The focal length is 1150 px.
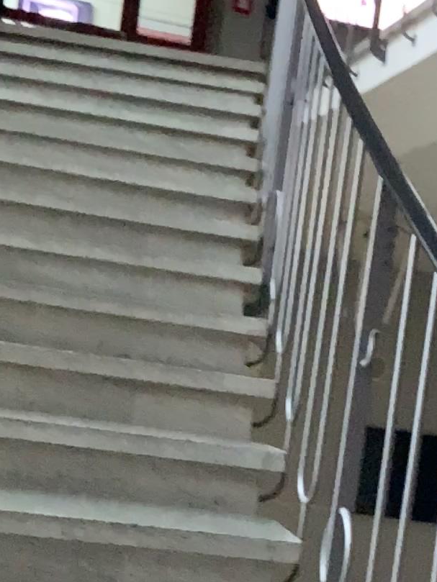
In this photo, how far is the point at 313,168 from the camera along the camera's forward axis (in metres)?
3.25

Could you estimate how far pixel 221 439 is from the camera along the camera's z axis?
2.79 m

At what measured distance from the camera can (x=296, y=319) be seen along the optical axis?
2.92 metres

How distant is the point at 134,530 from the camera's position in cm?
239

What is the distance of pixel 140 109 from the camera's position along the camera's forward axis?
488 centimetres

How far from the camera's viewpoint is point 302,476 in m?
2.57

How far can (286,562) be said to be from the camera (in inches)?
92.6

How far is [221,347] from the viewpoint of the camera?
316 centimetres
